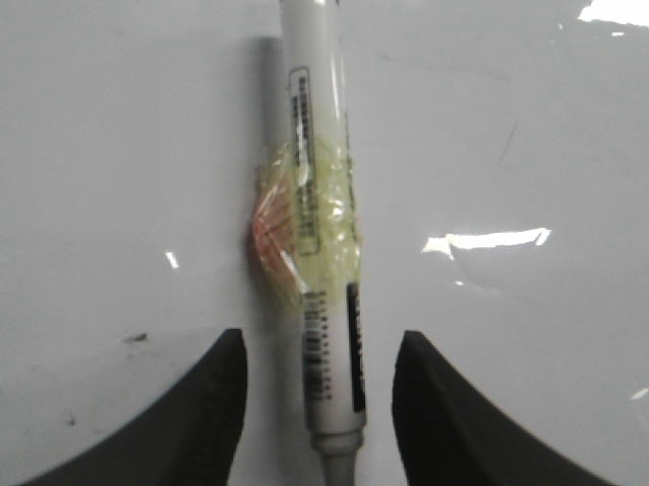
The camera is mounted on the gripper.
From this vantage point, how far off is the spot at x=458, y=294 in centimeters? It's roughly 15.9 cm from the lens.
Which one is deeper in the image, the spot at x=275, y=23 or the spot at x=235, y=436? I think the spot at x=275, y=23.
Give the depth of the spot at x=249, y=448 relative to the camera. (in centimeters) Close to 13.1 cm.
So how far away from us is the spot at x=9, y=436 in this picture in centimeters? 11.2 cm, roughly.
